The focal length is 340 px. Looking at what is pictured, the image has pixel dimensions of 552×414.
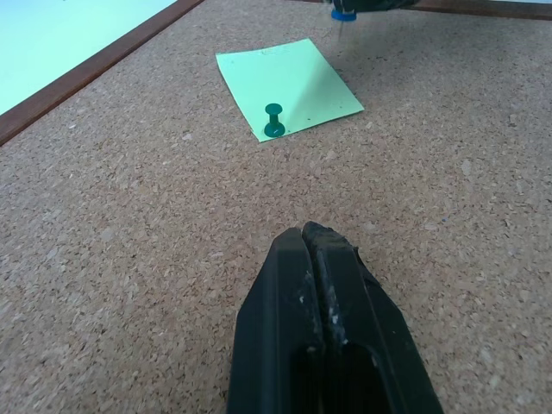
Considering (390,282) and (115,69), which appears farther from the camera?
(115,69)

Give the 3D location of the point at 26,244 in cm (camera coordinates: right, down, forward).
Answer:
(-8.6, 1.2, 11.5)

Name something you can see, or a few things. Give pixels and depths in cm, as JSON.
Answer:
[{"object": "dark green pushpin", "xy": [273, 121], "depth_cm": 14.1}]

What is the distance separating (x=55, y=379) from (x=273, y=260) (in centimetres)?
6.5

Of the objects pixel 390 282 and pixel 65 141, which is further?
pixel 65 141

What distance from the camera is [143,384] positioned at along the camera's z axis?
0.085 m

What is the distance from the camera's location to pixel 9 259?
0.367 feet

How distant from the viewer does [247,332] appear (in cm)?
6.5

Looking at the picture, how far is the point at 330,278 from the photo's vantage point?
0.071m

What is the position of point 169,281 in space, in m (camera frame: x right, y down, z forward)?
(-0.032, 0.022, 0.103)

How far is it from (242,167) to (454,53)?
0.134 m

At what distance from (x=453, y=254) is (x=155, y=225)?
9.7cm

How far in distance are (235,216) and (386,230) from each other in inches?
1.98

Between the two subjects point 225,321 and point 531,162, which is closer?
point 225,321

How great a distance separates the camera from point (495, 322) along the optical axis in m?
0.089

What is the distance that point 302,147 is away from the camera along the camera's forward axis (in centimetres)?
13.7

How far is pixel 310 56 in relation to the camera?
0.605ft

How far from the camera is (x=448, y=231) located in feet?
0.352
